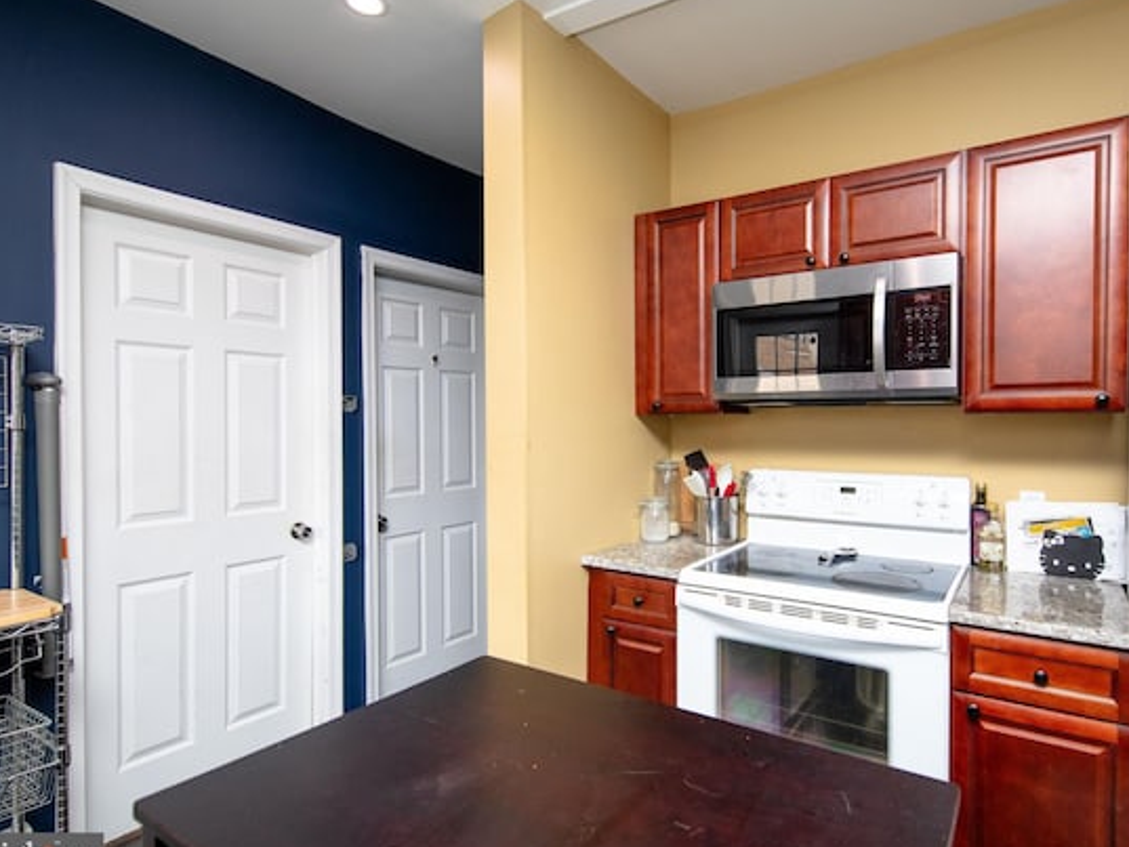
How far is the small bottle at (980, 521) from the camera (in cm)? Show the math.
Endpoints: (979, 483), (979, 563)
Real span: about 25.6 cm
Apparent span = 563 - 483 = 80 px
Focal length: about 650 px
Depth = focal length * real span / apparent span = 650 * 25.6 / 80 = 208.0 cm
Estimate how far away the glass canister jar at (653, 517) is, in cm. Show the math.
Endpoints: (654, 496), (654, 543)
Real span: about 17.3 cm
Apparent span = 543 - 496 = 47 px
Depth = focal length * real span / apparent span = 650 * 17.3 / 47 = 239.3 cm
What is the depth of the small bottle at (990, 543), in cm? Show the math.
Endpoints: (990, 509), (988, 569)
Real span: about 19.0 cm
Apparent span = sqrt((990 - 988)^2 + (569 - 509)^2) = 60 px
Depth = focal length * real span / apparent span = 650 * 19.0 / 60 = 205.8 cm
